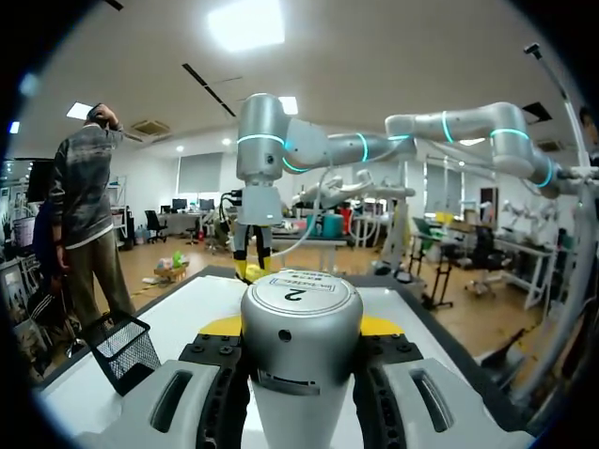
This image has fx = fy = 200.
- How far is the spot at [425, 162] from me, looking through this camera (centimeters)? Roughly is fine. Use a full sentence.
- The range from the camera to the spot at [425, 162] is 395 cm.
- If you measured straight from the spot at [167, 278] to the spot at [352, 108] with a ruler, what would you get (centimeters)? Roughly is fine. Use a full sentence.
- Measured point to point, the spot at [167, 278] and the spot at [352, 108] are 376 cm apart.
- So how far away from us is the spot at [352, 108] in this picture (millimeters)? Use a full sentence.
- The spot at [352, 108] lies at roughly 2839 mm from the camera.
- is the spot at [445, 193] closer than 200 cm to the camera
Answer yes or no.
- no
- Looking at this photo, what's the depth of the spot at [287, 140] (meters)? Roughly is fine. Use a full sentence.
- The spot at [287, 140] appears at a camera distance of 0.41 m.
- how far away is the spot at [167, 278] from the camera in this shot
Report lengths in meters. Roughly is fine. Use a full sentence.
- The distance between the lens and the spot at [167, 278] is 2.12 m.
